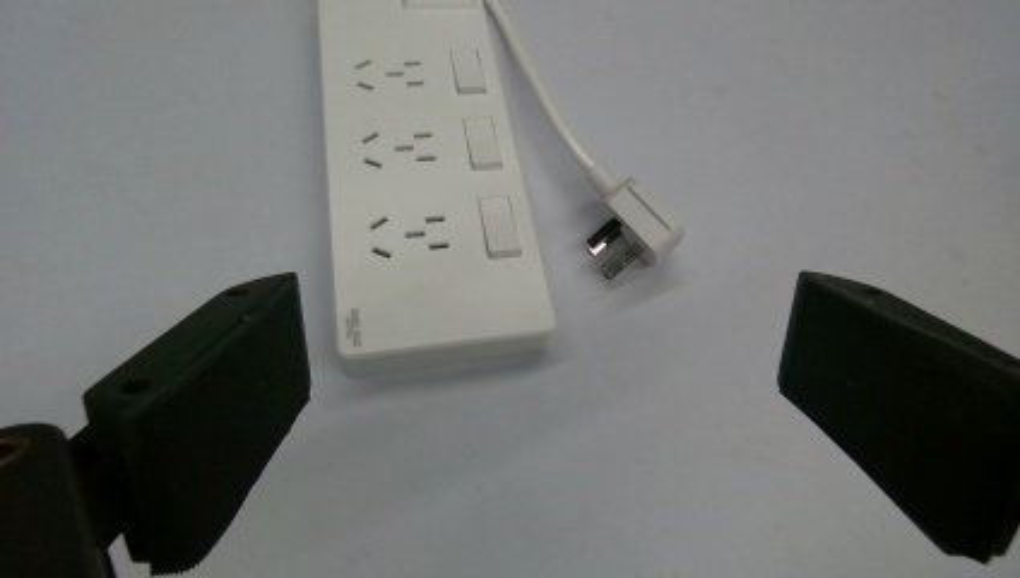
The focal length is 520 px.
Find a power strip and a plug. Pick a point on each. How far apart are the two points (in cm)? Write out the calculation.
Power strip: at (441, 290), depth: about 20.7 cm
Plug: at (643, 225), depth: about 22.4 cm
Gap across the image: about 8.9 cm
Depth gap = 22.4 - 20.7 = 1.7 cm
Distance = sqrt(gap across the image^2 + depth gap^2) = sqrt(8.9^2 + 1.7^2) = 9.1 cm
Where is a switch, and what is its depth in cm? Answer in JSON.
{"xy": [494, 205], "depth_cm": 22.4}
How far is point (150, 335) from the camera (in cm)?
20.7
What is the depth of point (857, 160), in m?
0.300
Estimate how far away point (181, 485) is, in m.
0.064
